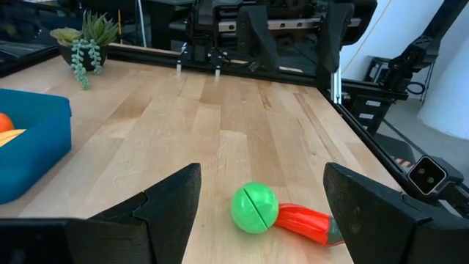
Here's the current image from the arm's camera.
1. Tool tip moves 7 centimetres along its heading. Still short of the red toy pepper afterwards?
yes
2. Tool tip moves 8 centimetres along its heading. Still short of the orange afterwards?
yes
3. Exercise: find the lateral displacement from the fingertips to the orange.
Around 28.8 centimetres left.
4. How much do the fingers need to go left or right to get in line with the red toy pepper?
Probably 5.5 centimetres right.
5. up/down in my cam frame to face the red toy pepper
Down, in its own frame.
